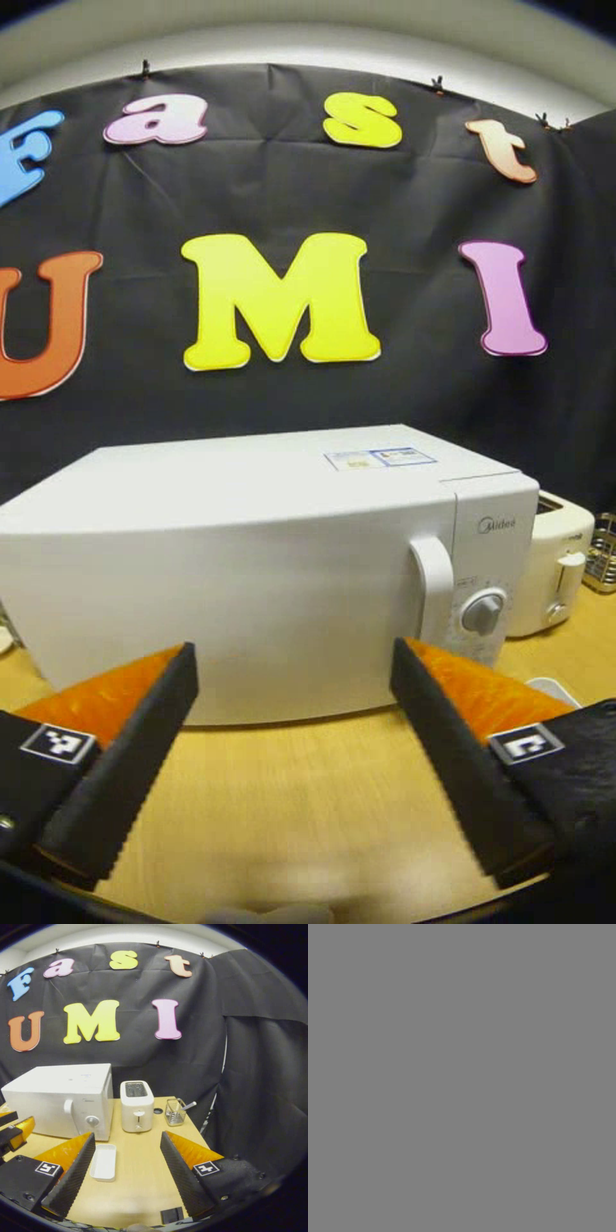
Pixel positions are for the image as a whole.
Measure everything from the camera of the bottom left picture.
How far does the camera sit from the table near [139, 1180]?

295 mm

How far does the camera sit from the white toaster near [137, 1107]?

468 mm

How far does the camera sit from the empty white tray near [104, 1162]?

330 mm

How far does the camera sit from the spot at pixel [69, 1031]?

690 mm

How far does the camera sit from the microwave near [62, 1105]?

339 mm

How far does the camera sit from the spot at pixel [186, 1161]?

85 mm

